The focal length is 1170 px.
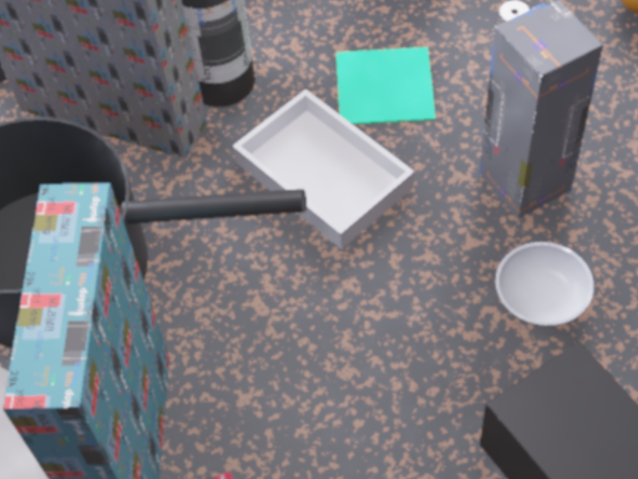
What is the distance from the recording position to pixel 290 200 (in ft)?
3.42

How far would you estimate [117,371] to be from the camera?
0.90m

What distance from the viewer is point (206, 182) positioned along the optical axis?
123.7cm

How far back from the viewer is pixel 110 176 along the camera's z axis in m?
1.18

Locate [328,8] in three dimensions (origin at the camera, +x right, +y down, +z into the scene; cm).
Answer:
(1.1, -27.0, 136.8)

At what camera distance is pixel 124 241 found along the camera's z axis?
934mm

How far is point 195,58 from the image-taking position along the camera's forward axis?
4.046 ft

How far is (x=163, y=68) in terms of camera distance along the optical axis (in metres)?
1.14

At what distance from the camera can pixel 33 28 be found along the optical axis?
45.89 inches
